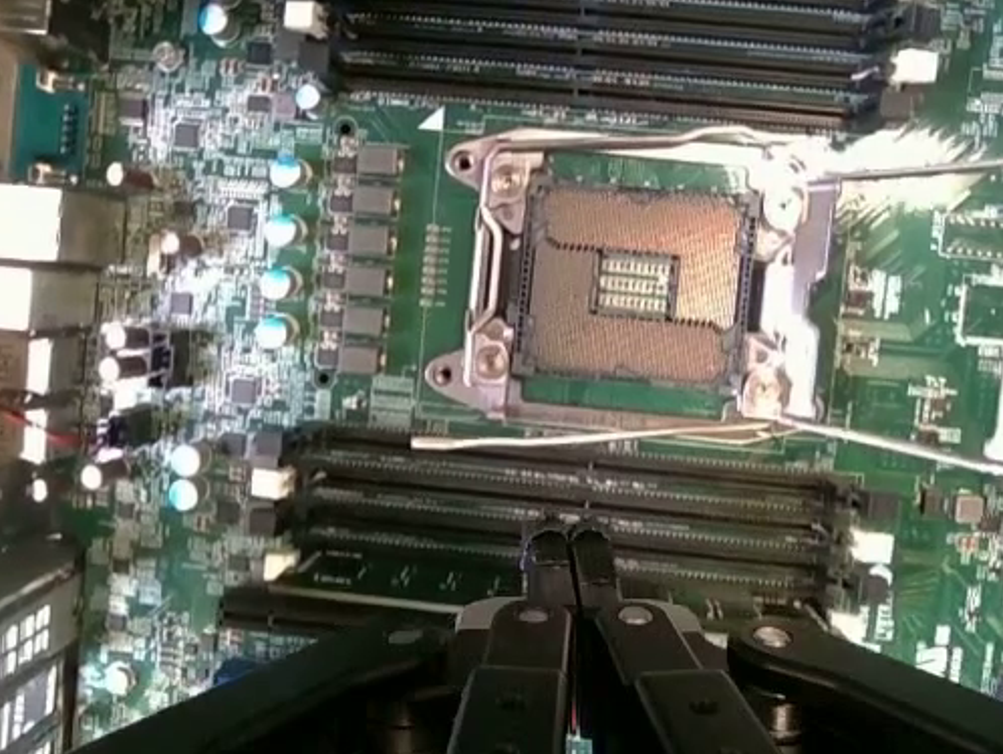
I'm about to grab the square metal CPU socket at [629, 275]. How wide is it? 60 millimeters
